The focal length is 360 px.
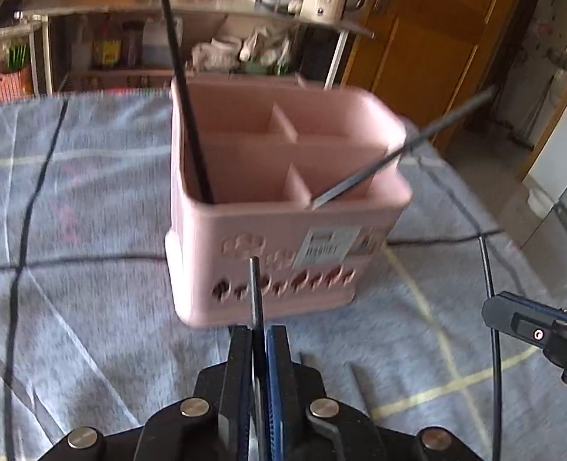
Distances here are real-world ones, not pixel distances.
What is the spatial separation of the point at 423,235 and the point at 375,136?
168mm

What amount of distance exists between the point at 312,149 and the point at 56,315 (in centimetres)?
21.1

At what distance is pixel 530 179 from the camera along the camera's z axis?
240.8cm

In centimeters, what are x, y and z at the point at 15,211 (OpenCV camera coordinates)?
(-24.5, -2.0, 26.6)

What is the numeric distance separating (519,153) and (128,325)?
3837mm

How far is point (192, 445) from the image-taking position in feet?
0.224

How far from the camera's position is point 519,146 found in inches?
125.35

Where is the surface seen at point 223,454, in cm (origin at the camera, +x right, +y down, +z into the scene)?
(-1.3, 4.9, 6.7)

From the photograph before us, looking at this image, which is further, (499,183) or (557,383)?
(499,183)

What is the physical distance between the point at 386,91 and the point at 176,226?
4.902 ft

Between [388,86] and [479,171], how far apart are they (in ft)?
4.292

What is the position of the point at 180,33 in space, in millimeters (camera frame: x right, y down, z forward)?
(-406, -803, 1272)

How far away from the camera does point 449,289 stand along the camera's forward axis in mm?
330

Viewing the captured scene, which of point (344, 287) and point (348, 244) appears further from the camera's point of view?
point (344, 287)

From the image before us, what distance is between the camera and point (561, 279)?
78.3 cm

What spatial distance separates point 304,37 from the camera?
146.7 cm

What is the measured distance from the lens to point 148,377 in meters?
0.207

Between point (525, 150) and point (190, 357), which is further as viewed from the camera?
point (525, 150)

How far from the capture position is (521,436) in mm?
227

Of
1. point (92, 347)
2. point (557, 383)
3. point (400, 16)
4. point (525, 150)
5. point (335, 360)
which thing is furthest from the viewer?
point (525, 150)

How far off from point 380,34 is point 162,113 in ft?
3.922

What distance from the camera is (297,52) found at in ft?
4.895

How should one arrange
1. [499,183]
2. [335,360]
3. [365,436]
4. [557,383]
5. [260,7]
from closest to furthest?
[365,436] < [335,360] < [557,383] < [260,7] < [499,183]
